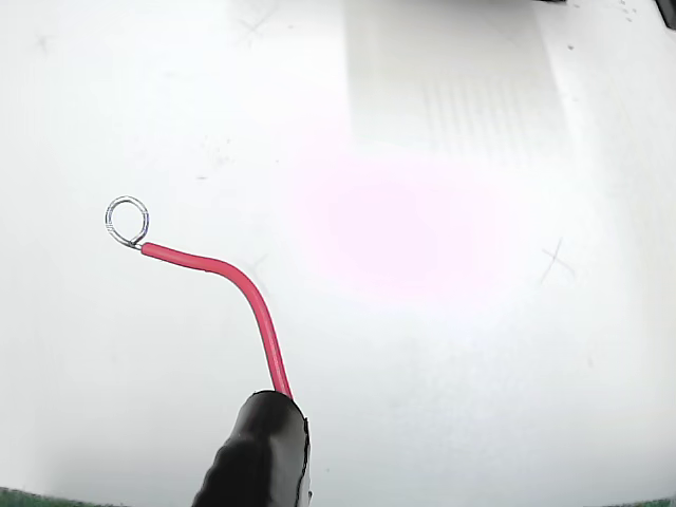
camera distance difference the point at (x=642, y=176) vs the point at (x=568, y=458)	5 centimeters
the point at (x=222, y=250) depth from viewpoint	26 centimeters
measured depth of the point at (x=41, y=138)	27 centimeters
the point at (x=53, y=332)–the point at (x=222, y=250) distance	7 centimeters
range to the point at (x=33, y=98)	28 centimeters
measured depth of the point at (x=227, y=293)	25 centimeters
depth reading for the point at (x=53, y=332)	24 centimeters
